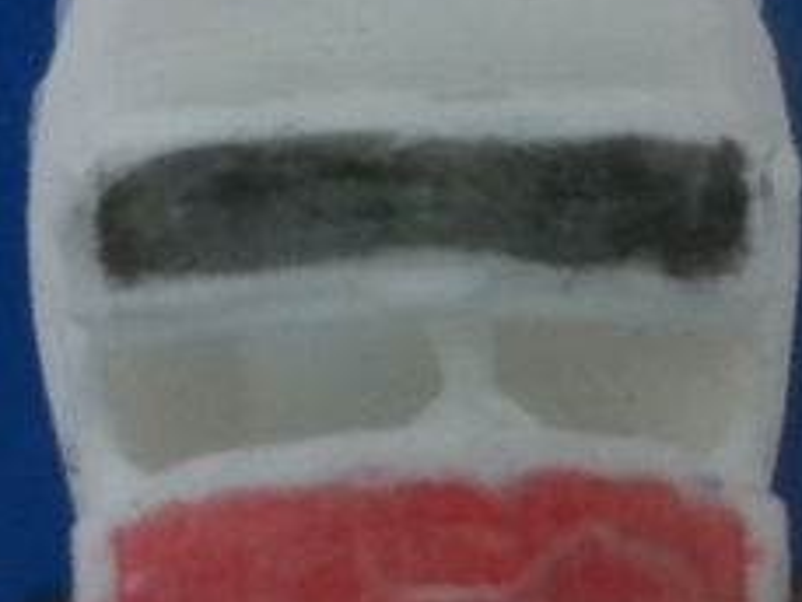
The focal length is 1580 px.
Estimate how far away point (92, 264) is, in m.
0.095
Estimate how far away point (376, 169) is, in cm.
9.3
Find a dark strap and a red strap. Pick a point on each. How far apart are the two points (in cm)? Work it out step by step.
Dark strap: at (425, 215), depth ≈ 9.3 cm
Red strap: at (432, 572), depth ≈ 8.9 cm
Offset in the image plane ≈ 2.0 cm
Depth offset = 9.3 - 8.9 = 0.4 cm
Total distance = sqrt(offset in the image plane^2 + depth offset^2) = sqrt(2.0^2 + 0.4^2) = 2.0 cm
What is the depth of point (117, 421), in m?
0.097
